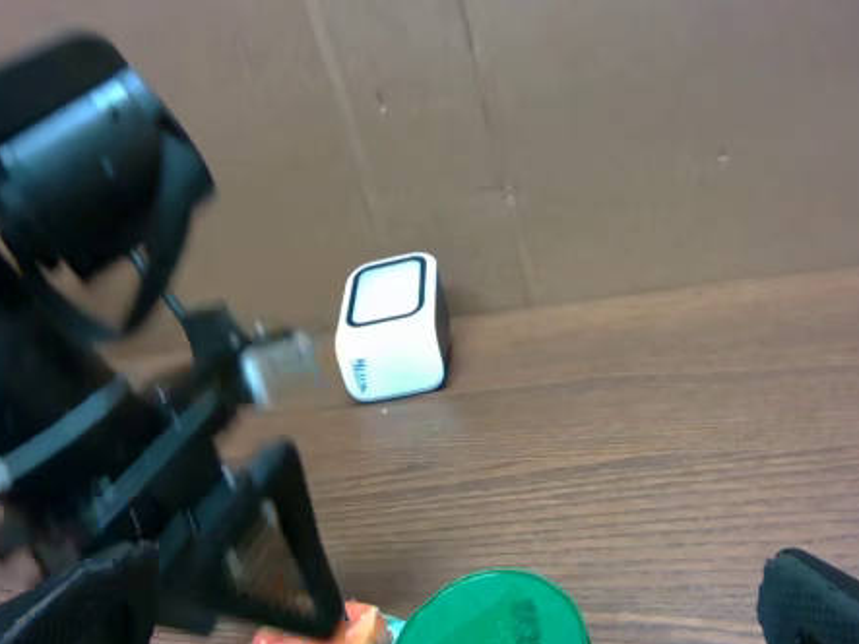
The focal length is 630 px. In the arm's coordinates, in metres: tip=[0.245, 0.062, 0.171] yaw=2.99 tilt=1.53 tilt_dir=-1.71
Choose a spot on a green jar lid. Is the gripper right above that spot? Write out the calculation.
Green jar lid: at (493, 643)
Spot straight below the gripper: below the image
Offset right in the image ≈ -0.017 m
Offset up in the image ≈ 0.069 m
Image right, in the arm's axes = (cos(yaw), sin(yaw)) = (cos(2.99), sin(2.99)) = (-0.989, 0.151)
Image up, in the arm's axes = (-sin(yaw), cos(yaw)) = (-0.151, -0.989)
Move = offset right * image right + offset up * image up = -0.017 * (-0.989, 0.151) + 0.069 * (-0.151, -0.989) = (0.006, -0.071) m
Goal = tip + move = (0.245, 0.062) + (0.006, -0.071) = (0.251, -0.009) m
Distance to move = sqrt(0.006^2 + (-0.071)^2) = 0.071 m
Lined up (within 0.02 m)? 0.071 >= 0.02, so no
